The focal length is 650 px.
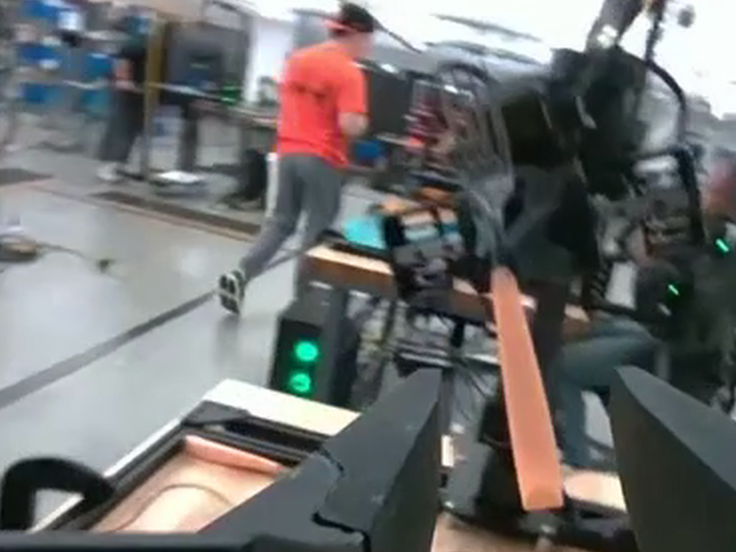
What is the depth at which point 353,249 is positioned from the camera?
196.9 cm

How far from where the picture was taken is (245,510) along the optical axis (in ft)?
0.206

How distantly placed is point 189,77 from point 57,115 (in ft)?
3.621

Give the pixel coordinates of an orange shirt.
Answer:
[305, 143]

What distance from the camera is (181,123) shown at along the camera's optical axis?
5810 millimetres

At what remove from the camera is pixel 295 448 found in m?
0.792

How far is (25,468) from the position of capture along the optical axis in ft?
2.102

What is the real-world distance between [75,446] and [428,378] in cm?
255.4

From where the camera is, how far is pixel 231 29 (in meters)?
5.570

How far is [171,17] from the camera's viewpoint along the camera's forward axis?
5.537m

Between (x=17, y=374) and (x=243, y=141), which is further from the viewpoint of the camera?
(x=243, y=141)

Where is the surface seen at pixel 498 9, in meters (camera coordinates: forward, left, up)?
(5.022, -1.027, 2.097)

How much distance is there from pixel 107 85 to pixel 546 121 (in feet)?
19.325

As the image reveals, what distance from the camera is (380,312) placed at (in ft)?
8.786

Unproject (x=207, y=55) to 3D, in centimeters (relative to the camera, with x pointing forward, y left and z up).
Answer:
(562.7, 128.8, 181.3)

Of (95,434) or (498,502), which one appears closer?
(498,502)

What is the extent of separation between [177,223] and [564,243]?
5562mm

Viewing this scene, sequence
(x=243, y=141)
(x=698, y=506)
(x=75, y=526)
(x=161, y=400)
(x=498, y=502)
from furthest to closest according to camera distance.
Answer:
(x=243, y=141)
(x=161, y=400)
(x=498, y=502)
(x=75, y=526)
(x=698, y=506)
